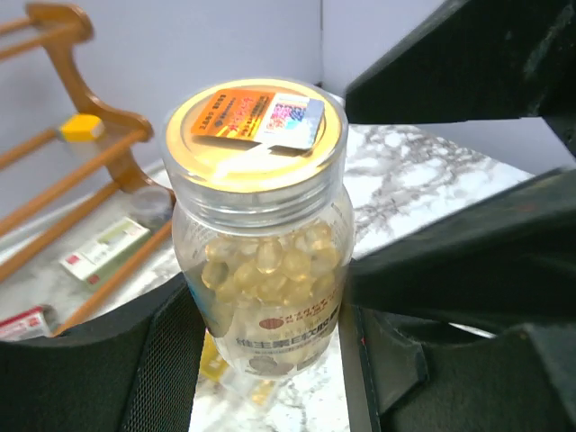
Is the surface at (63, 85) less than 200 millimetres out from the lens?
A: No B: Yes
A
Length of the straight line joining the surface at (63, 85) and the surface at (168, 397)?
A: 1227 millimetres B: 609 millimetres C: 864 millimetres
B
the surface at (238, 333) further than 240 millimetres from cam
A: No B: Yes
A
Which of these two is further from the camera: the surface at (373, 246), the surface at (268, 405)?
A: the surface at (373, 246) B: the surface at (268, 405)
A
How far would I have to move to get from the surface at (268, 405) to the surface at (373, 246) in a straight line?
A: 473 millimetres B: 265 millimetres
B
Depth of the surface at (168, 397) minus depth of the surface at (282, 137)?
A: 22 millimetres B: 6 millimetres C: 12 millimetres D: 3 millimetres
A
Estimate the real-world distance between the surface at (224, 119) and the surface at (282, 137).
13 millimetres
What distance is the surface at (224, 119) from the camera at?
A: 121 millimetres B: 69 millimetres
B
